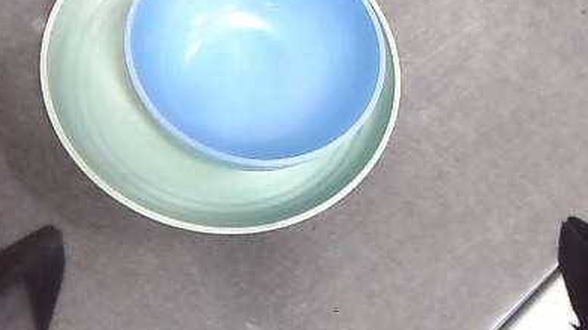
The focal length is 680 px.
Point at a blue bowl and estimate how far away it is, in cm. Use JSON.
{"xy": [258, 53], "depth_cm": 40.7}
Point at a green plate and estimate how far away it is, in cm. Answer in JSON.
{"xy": [188, 189], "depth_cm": 34.7}
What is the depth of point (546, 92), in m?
0.450
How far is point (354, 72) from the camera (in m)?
0.379
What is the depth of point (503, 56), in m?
0.456
